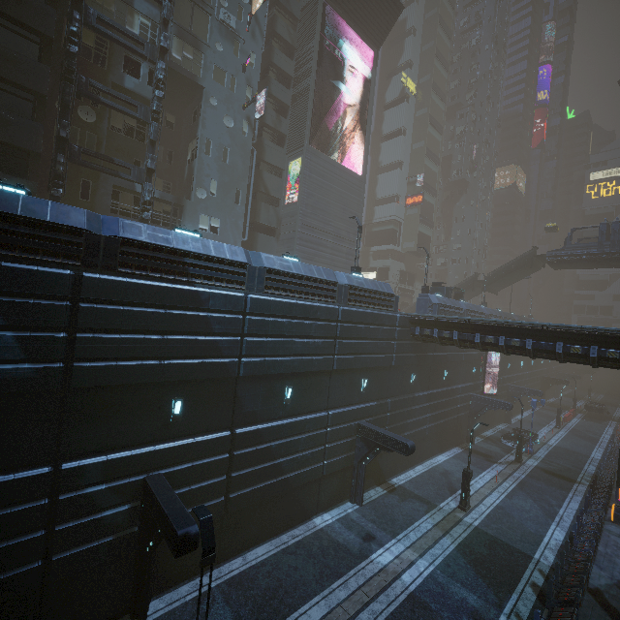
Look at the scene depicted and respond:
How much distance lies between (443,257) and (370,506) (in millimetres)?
60540

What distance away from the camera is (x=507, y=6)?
68.6 metres

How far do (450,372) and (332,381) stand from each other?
1581 centimetres

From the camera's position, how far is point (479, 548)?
1623cm

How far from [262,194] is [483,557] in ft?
103

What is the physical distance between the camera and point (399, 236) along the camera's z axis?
185 ft

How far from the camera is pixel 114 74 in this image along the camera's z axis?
66.7ft

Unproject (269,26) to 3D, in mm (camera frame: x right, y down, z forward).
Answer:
(-3921, -27636, 30234)

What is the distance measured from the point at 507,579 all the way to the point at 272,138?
3644 cm

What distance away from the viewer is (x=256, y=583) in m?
12.9

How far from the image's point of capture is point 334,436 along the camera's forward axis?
17922mm

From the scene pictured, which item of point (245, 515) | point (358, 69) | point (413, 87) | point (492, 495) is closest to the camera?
point (245, 515)

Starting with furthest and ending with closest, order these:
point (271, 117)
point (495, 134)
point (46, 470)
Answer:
point (495, 134), point (271, 117), point (46, 470)

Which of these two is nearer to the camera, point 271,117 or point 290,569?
point 290,569

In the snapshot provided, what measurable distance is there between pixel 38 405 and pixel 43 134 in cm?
1595

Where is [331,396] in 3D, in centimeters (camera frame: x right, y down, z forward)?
(126, 500, 1788)

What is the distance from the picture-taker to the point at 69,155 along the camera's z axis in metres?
17.6

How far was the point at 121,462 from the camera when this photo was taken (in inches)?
419

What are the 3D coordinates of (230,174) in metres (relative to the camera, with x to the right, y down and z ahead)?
(-6.74, -11.39, 26.12)

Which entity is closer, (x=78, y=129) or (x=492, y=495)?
(x=78, y=129)

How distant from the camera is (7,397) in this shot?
8805 millimetres

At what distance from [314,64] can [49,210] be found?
2949 centimetres

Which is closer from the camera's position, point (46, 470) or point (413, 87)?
point (46, 470)
